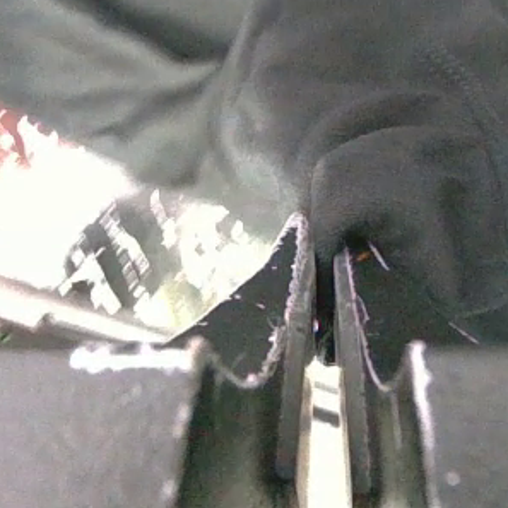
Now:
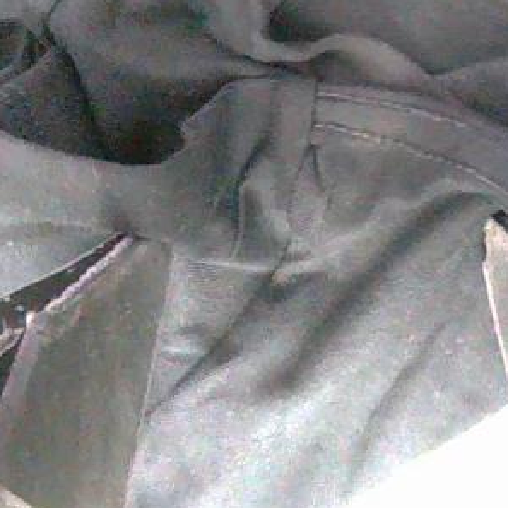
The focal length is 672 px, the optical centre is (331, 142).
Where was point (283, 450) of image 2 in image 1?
out of view
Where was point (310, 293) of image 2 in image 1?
out of view
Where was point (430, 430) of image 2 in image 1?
out of view
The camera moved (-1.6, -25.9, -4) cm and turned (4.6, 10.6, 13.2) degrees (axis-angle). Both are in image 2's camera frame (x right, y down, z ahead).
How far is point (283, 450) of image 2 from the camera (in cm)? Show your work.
In image 1: out of view, so can't triangulate
Depth by eye ≈ 18.1 cm
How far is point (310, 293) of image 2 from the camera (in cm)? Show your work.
In image 1: out of view, so can't triangulate
Depth by eye ≈ 16.0 cm
